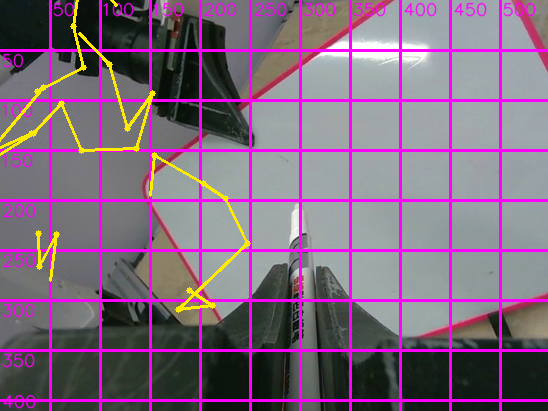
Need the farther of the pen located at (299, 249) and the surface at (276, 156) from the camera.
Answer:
The surface at (276, 156) is more distant.
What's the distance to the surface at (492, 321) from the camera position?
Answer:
Roughly 33.9cm.
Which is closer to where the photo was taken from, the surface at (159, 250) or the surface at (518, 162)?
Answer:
The surface at (518, 162) is closest.
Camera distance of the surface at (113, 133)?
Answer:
Looks like 78.3cm.
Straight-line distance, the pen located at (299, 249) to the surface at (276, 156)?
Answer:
It comes to 22.8cm.
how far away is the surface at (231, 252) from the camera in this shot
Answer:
It's roughly 42.1cm from the lens.
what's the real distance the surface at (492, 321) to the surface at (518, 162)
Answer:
Roughly 15.8cm.
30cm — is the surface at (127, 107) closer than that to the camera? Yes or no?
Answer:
no
